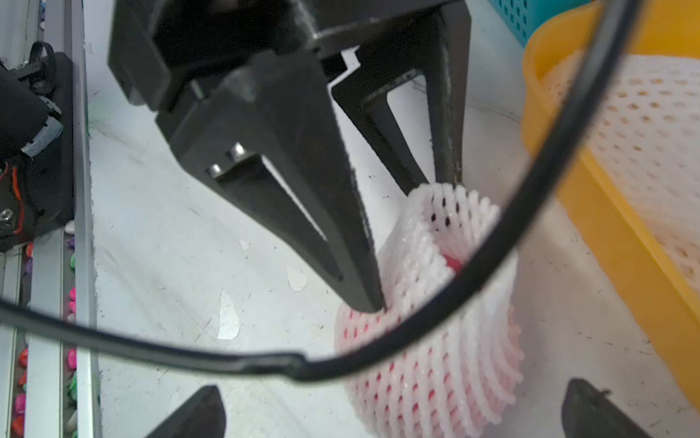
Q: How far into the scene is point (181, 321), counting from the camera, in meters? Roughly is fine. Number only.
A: 0.24
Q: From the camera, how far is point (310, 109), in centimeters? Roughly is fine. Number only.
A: 9
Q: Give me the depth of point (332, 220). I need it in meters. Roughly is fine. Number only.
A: 0.10
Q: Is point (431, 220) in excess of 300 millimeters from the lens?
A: Nope
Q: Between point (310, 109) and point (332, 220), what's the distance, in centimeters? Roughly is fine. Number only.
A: 3
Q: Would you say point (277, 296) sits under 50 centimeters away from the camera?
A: Yep
